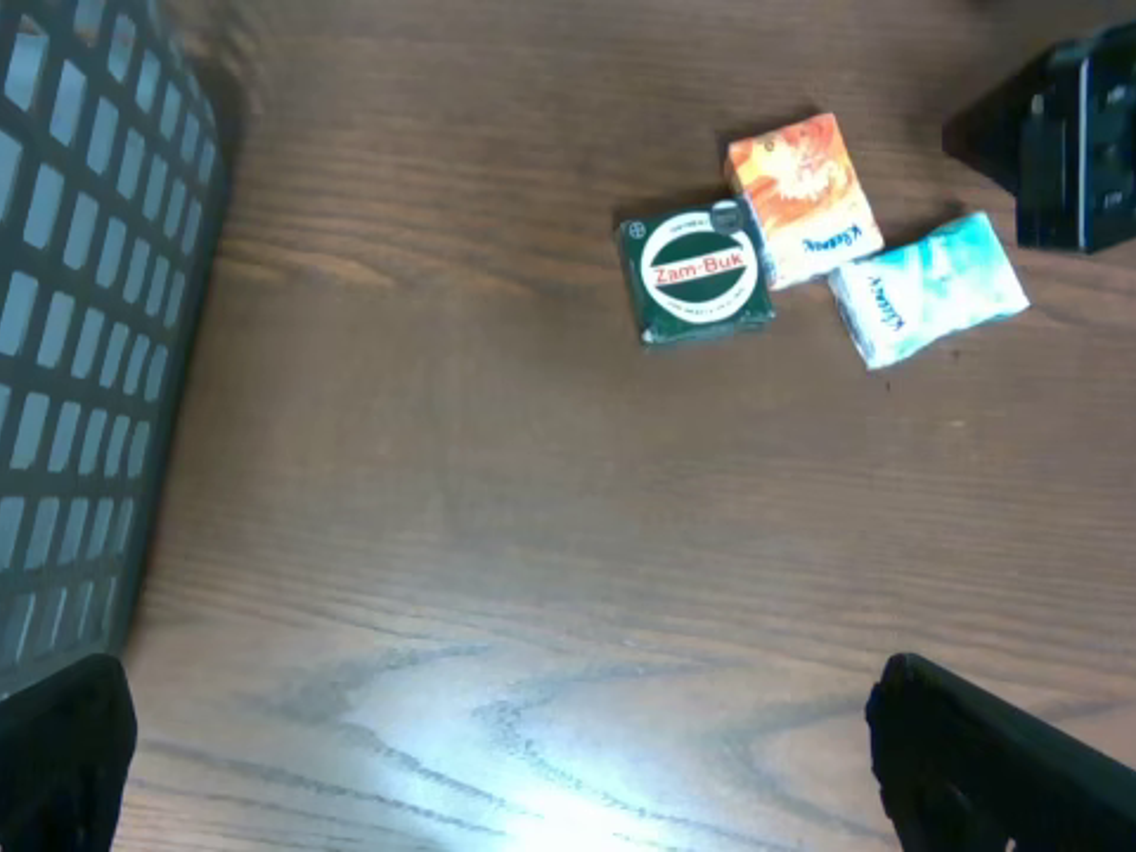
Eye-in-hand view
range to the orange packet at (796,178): 37.1 cm
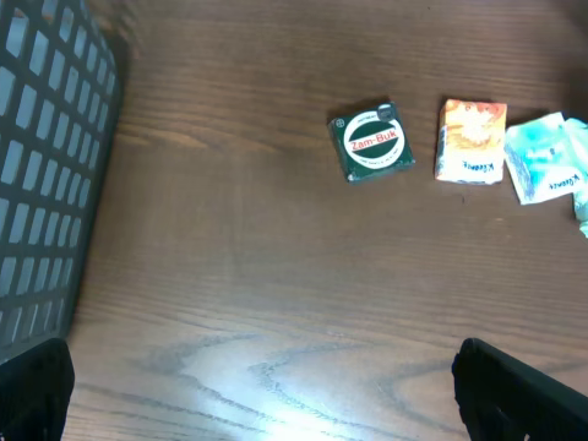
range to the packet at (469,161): 36.2 cm
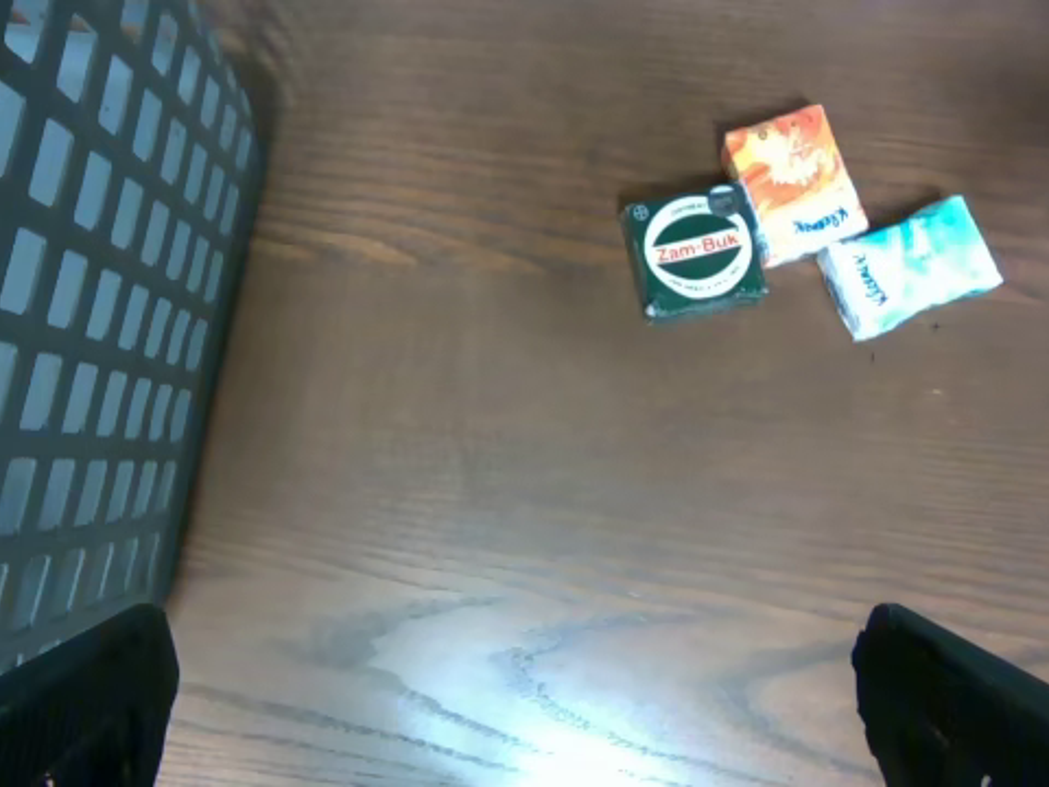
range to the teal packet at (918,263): 35.4 cm
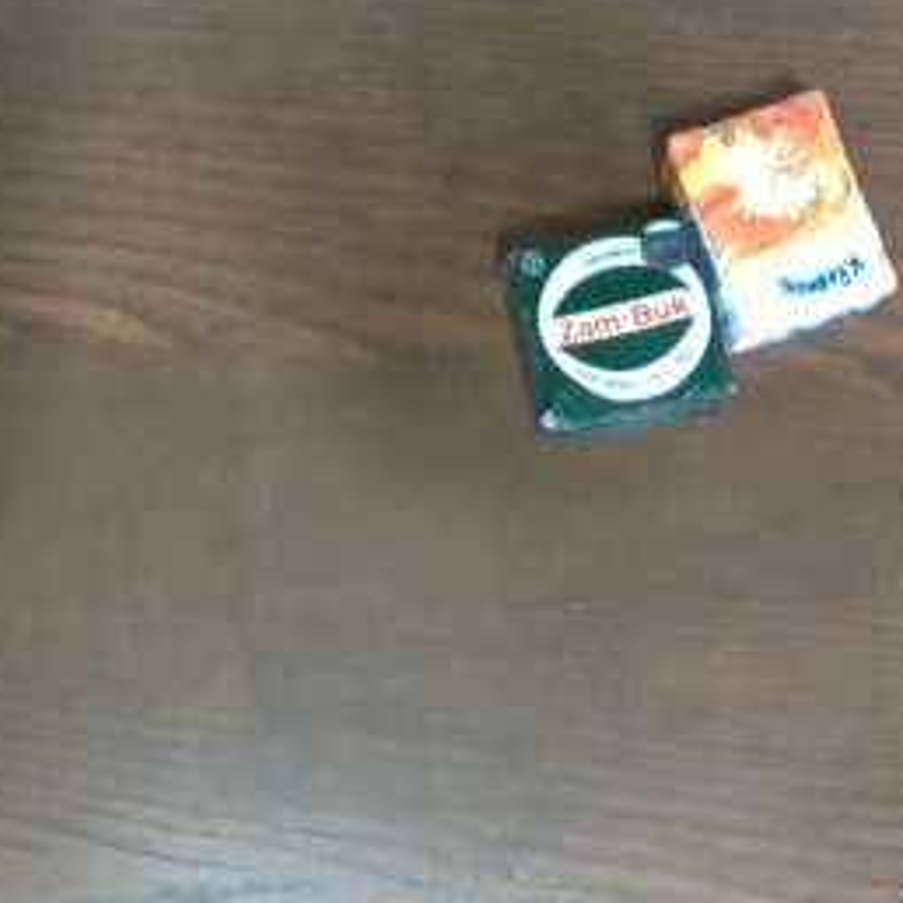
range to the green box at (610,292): 37.3 cm
